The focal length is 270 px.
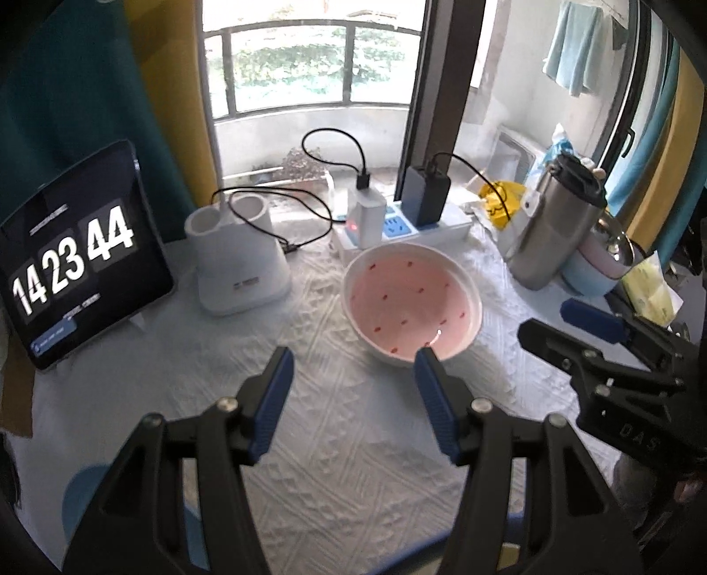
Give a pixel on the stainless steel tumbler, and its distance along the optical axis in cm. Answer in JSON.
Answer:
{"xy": [556, 220], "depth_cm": 22.2}

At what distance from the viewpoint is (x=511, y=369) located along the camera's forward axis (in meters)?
0.232

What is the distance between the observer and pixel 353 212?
0.273 m

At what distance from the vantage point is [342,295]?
0.682ft

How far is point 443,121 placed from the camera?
1.201 ft

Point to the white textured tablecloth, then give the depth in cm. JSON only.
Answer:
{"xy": [335, 442], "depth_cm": 18.8}

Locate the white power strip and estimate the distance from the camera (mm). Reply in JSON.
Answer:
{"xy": [397, 230], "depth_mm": 311}

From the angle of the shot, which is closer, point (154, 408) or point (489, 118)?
point (154, 408)

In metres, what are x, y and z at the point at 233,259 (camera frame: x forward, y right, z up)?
(0.253, -0.118, 0.025)

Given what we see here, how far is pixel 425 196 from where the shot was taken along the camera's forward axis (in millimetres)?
281

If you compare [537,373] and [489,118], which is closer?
[537,373]

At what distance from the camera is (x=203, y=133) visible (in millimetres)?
212

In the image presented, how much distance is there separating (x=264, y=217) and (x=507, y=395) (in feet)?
0.968

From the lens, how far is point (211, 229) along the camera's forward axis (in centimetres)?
22.8

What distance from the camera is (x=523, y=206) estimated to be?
0.251m

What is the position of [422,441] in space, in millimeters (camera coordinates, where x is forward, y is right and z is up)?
(190, 58, -128)

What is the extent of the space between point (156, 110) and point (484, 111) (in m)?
2.331

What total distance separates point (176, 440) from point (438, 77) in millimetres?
477

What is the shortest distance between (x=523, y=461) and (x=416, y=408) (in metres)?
0.124

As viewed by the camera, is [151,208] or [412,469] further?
[151,208]
